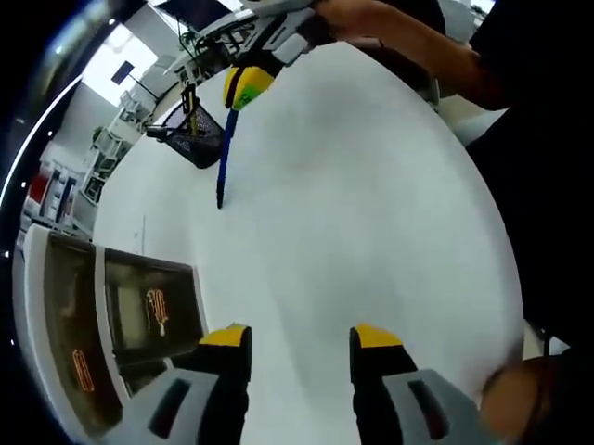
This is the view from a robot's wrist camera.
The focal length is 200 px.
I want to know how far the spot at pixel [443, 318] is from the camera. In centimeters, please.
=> 15.7
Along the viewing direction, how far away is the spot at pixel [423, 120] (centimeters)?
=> 21.2
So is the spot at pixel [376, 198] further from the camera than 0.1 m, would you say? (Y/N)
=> Y
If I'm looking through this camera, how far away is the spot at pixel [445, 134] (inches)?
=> 7.8
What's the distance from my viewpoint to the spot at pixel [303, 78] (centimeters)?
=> 30.4
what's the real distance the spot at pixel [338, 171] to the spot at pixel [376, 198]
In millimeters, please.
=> 60
